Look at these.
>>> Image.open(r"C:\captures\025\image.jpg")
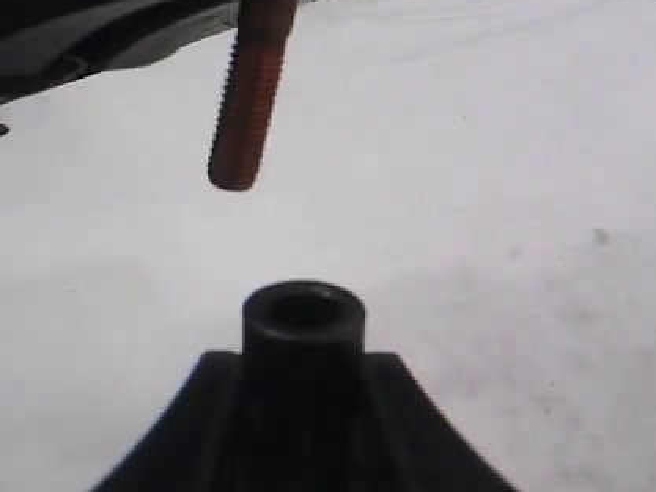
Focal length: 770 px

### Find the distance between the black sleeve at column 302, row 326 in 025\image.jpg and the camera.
Roughly 4.4 inches from the viewpoint.

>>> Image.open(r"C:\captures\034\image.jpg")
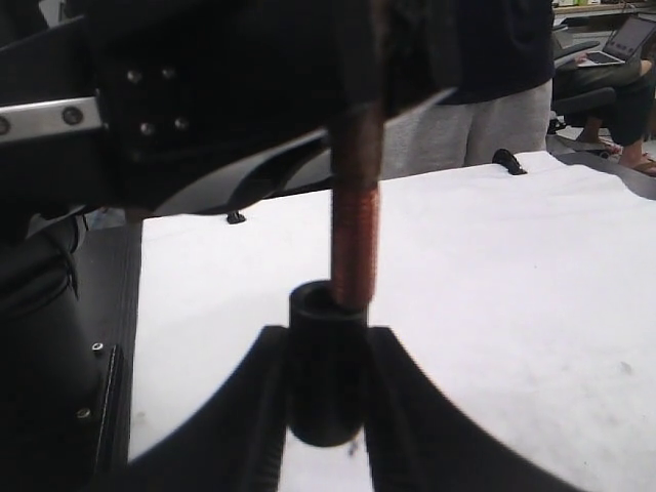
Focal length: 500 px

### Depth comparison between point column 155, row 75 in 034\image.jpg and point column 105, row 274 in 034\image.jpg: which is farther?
Point column 105, row 274 in 034\image.jpg is the more distant one.

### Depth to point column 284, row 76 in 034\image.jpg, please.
About 3.2 inches.

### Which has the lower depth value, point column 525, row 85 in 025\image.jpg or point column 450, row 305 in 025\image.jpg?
Point column 450, row 305 in 025\image.jpg sits closer.

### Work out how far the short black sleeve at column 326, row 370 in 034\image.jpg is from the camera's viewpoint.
It's 4.1 inches away.

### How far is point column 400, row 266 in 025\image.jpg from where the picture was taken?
Its depth is about 15.2 inches.

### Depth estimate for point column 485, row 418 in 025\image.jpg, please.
Somewhere near 12.0 inches.

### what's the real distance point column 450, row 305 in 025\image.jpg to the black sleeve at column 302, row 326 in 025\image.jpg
Roughly 10.0 inches in a straight line.

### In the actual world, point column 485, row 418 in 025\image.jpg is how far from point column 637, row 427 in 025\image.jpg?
Best guess: 2.1 inches.

